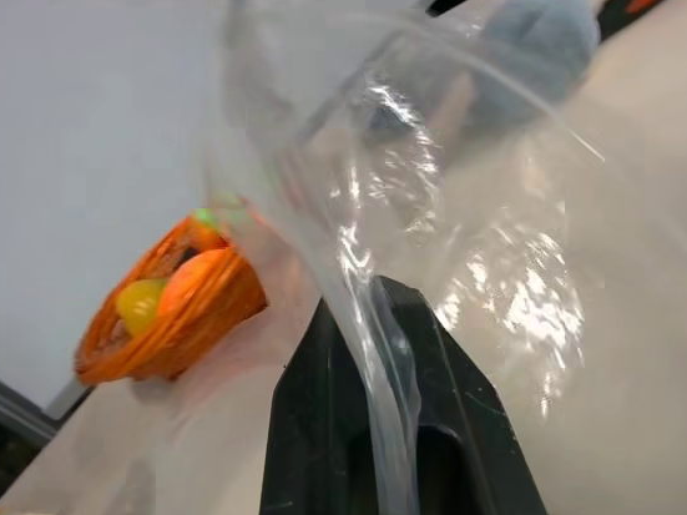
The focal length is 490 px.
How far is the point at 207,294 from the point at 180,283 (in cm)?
6.9

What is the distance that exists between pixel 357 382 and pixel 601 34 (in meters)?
0.388

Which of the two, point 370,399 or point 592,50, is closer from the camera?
point 370,399

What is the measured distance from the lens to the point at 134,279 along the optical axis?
1.744ft

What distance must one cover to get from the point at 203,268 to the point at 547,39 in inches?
11.35

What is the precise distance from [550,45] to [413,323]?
312 millimetres

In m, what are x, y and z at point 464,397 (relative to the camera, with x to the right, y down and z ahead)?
(0.016, 0.019, 0.066)

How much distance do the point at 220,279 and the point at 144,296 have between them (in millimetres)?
157

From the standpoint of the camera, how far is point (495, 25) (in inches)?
12.80

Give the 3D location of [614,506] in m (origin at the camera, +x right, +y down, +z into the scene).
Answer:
(0.070, 0.065, 0.127)

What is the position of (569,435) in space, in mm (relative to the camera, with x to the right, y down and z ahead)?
(65, 52, 143)

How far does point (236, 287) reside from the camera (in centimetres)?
34.3

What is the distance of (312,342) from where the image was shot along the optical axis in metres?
0.073

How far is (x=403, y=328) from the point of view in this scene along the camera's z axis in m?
0.073

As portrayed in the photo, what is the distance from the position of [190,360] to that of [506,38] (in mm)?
319

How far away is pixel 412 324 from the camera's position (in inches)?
2.91

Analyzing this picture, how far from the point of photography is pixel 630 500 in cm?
12.9

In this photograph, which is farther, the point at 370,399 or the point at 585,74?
the point at 585,74

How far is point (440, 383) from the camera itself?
6.7 cm

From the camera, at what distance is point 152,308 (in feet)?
1.438
